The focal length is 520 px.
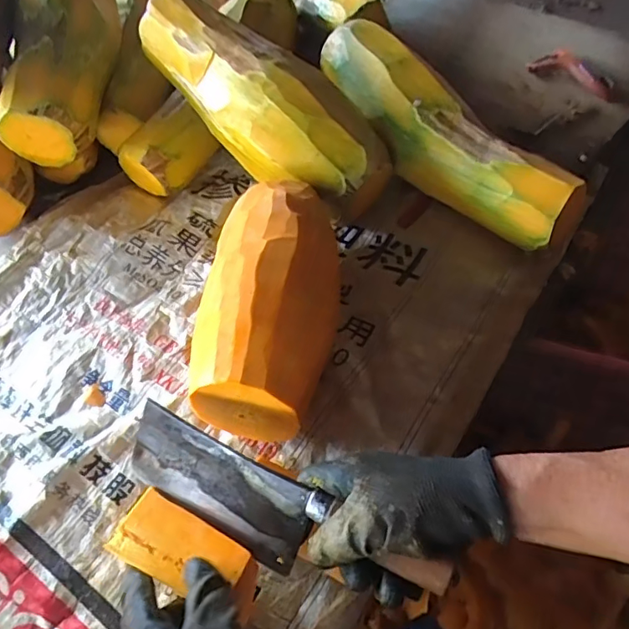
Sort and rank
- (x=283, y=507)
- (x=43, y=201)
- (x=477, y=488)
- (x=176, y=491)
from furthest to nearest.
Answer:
(x=43, y=201), (x=176, y=491), (x=283, y=507), (x=477, y=488)

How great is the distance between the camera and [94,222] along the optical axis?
0.628 m

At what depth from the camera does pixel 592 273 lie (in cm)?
89.9

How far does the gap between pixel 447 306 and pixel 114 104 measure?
0.510 metres

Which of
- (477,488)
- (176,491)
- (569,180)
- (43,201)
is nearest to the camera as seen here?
(477,488)

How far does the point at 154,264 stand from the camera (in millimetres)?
597

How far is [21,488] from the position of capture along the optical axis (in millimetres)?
440

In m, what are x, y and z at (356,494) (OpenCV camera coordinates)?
(0.026, 0.109, 0.316)

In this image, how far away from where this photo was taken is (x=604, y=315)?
93.8 cm

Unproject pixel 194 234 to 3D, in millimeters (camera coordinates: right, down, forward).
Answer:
(-142, -94, 614)

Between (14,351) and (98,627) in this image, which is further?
(14,351)

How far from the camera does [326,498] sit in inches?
13.45

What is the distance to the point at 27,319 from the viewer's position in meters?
0.567

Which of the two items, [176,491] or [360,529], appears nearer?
[360,529]

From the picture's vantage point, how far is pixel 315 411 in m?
0.470

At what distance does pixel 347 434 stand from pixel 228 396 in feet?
0.376

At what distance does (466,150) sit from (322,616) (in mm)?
467

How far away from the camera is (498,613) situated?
566mm

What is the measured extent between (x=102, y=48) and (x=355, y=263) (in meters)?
0.438

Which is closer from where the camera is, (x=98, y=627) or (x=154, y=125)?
(x=98, y=627)

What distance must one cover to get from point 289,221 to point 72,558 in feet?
1.076

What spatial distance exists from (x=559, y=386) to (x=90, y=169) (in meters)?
0.664

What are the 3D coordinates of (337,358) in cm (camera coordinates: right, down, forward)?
(2.2, 4.2, 50.3)
